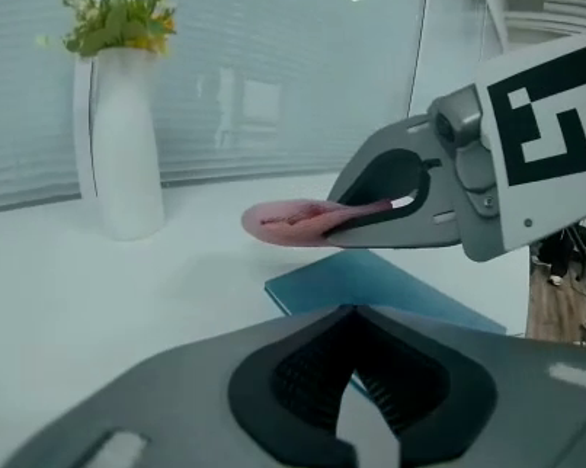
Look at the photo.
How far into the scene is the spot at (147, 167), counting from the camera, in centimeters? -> 26.4 centimeters
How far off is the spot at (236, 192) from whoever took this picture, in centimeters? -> 46.5 centimeters
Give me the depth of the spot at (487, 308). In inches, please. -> 7.4 inches
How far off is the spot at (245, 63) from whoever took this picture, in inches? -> 17.0 inches
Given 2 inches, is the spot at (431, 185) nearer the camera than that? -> No
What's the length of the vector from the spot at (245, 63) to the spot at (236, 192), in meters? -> 0.309 meters
